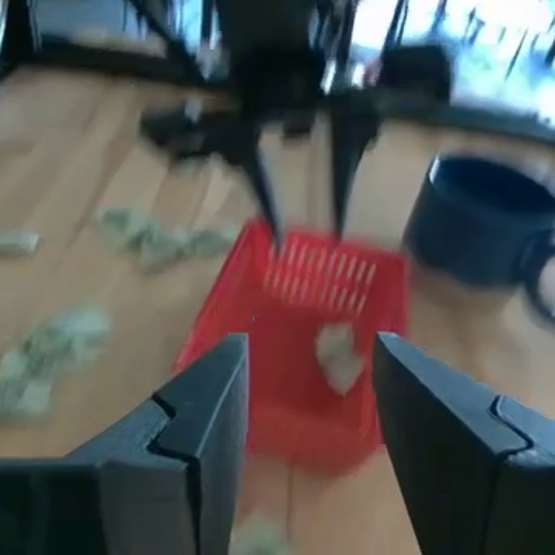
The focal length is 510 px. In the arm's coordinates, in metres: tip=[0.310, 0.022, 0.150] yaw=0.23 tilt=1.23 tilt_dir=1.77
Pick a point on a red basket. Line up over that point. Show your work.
Red basket: at (310, 285)
Where the gripper would land: below the image
Error right in the image ≈ 0.026 m
Error up in the image ≈ 0.198 m
Image right, in the arm's axes = (cos(yaw), sin(yaw)) = (cos(0.23), sin(0.23)) = (0.974, 0.228)
Image up, in the arm's axes = (-sin(yaw), cos(yaw)) = (-0.228, 0.974)
Move = error right × image right + error up × image up = 0.026 × (0.974, 0.228) + 0.198 × (-0.228, 0.974) = (-0.020, 0.199) m
Goal = tip + move = (0.310, 0.022) + (-0.020, 0.199) = (0.290, 0.221) m
Distance to move = √((-0.020)² + 0.199²) = 0.200 m
Lined up before moving (within 0.02 m)? 0.200 ≥ 0.02, so no
